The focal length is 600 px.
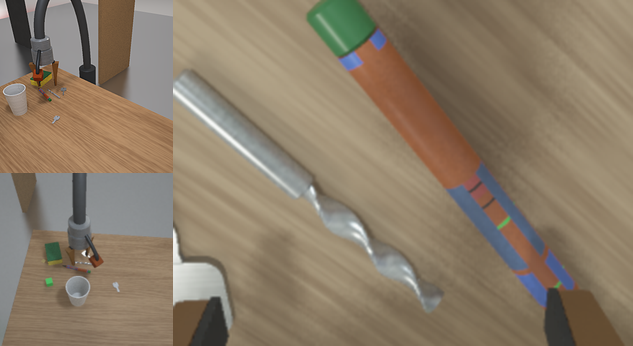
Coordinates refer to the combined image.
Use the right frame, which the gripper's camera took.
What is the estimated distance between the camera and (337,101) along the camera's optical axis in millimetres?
154

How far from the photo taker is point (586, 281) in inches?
7.14

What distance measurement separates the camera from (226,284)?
7.16 inches

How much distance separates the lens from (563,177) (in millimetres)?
164

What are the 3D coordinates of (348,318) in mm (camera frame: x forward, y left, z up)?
(190, 17, -44)

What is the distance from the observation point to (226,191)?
16.8 centimetres

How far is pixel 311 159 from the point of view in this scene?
0.534 feet

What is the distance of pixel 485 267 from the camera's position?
0.589 ft

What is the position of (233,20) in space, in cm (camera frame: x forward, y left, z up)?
(14.4, 4.1, 3.7)

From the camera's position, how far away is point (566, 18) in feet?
0.47

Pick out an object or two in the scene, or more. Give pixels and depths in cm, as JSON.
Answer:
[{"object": "marker", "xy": [436, 140], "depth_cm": 14.6}]
